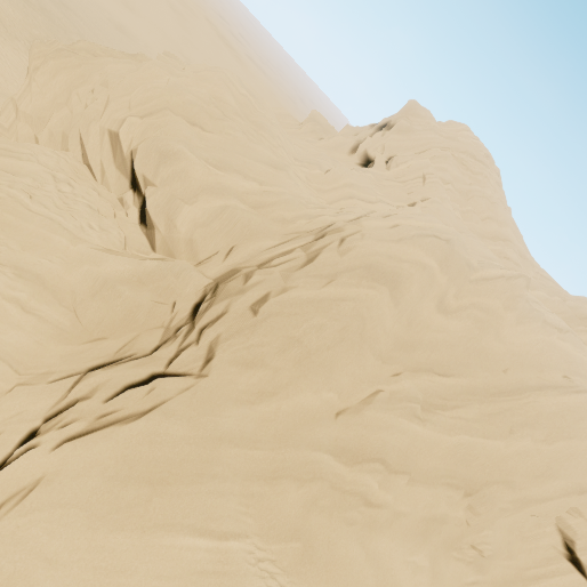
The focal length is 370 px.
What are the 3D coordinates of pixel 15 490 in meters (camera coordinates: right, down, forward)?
(-5.49, 3.91, 7.52)

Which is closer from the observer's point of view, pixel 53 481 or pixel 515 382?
pixel 53 481

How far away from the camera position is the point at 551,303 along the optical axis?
17125 mm

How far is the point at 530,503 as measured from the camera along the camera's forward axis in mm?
11351

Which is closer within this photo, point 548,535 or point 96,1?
point 548,535

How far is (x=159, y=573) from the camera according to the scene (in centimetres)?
711

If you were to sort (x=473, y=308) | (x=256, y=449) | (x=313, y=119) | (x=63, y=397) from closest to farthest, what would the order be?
(x=256, y=449), (x=63, y=397), (x=473, y=308), (x=313, y=119)

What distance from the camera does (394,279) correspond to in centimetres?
957

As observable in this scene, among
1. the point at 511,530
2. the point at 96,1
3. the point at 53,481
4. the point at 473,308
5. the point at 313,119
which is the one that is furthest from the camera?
the point at 96,1

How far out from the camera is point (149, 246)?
1557 cm

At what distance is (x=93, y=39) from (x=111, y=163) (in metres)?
58.9

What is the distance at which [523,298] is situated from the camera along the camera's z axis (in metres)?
11.9

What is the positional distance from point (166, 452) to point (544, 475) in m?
11.7

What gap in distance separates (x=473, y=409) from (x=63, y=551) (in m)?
10.8

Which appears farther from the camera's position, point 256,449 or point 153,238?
point 153,238

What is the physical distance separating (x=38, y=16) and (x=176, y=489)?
2413 inches

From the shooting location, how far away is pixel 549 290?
1860 centimetres

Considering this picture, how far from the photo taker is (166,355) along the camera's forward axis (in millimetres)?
10637

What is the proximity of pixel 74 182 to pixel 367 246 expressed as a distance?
12038mm

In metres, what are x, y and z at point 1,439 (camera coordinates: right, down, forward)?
(-7.10, 3.56, 9.31)

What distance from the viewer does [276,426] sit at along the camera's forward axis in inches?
359

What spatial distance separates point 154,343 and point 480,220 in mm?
16094

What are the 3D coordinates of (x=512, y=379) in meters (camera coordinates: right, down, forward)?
(7.45, 2.92, 11.94)
